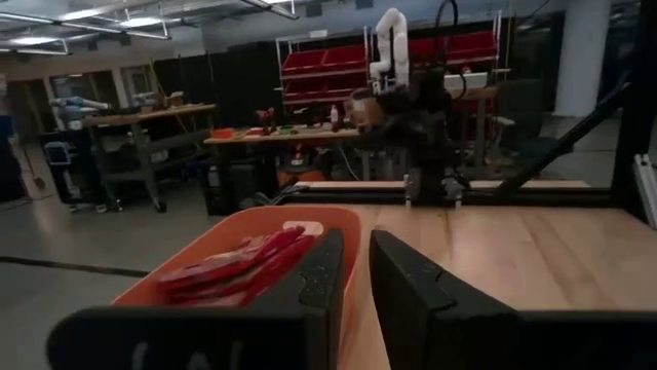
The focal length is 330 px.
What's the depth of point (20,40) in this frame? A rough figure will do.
4.7 m
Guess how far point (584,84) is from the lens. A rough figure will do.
4.3 m
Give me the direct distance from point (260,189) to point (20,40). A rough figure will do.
4.7 m
